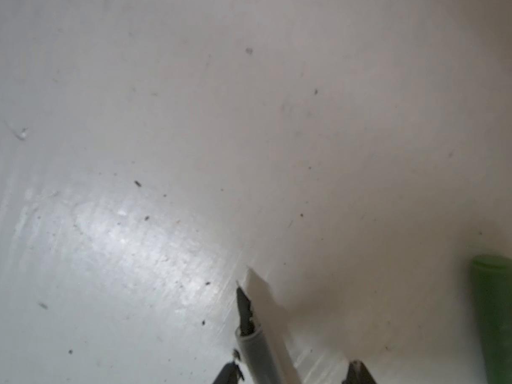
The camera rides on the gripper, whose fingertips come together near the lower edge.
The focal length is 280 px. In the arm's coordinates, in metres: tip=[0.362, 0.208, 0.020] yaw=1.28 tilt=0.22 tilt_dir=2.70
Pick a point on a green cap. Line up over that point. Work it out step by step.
Green cap: pixel (498, 274)
Where the gripper would land: (288, 356)
Offset right in the image ≈ 0.064 m
Offset up in the image ≈ 0.035 m
Image right, in the arm's axes = (cos(yaw), sin(yaw)) = (cos(1.28), sin(1.28)) = (0.287, 0.958)
Image up, in the arm's axes = (-sin(yaw), cos(yaw)) = (-0.958, 0.287)
Move = offset right * image right + offset up * image up = 0.064 * (0.287, 0.958) + 0.035 * (-0.958, 0.287) = (-0.015, 0.071) m
Goal = tip + move = (0.362, 0.208) + (-0.015, 0.071) = (0.347, 0.279) m
Distance to move = sqrt((-0.015)^2 + 0.071^2) = 0.073 m
Lined up already (within 0.02 m)? 0.073 >= 0.02, so no
